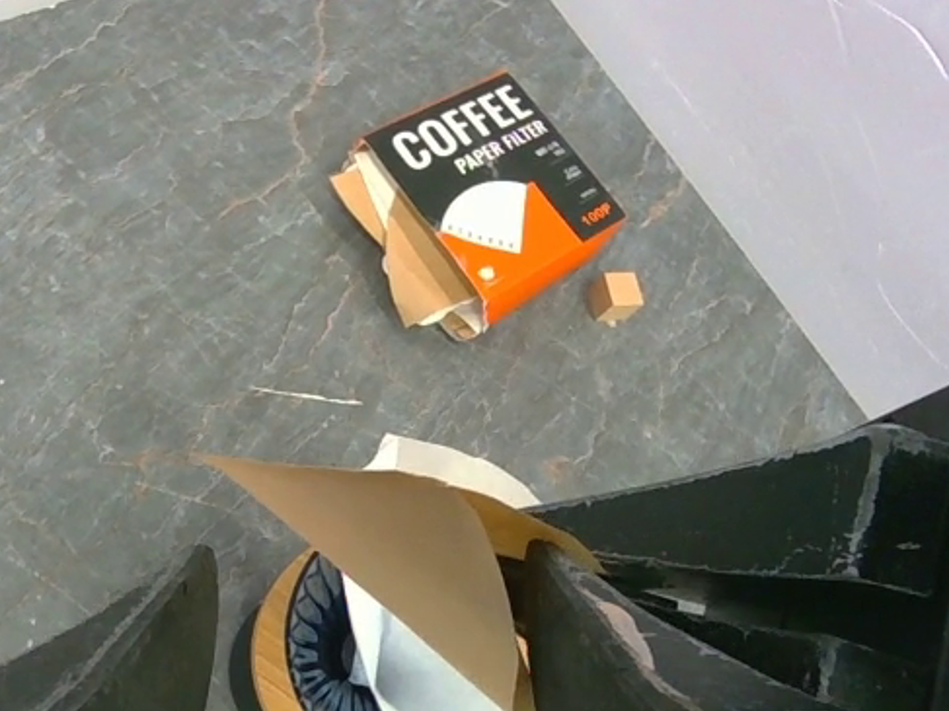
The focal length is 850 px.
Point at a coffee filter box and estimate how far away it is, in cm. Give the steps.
Position in the image: (470, 191)
Opposite edges: (411, 115), (532, 296)
Apparent size = sqrt((532 - 411)**2 + (296 - 115)**2) = 218 px
True size ~ 13.9 cm
Depth = focal length * true size / apparent size = 850 * 13.9 / 218 = 54.2 cm
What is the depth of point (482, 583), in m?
0.143
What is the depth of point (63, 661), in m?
0.093
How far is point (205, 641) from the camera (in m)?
0.136
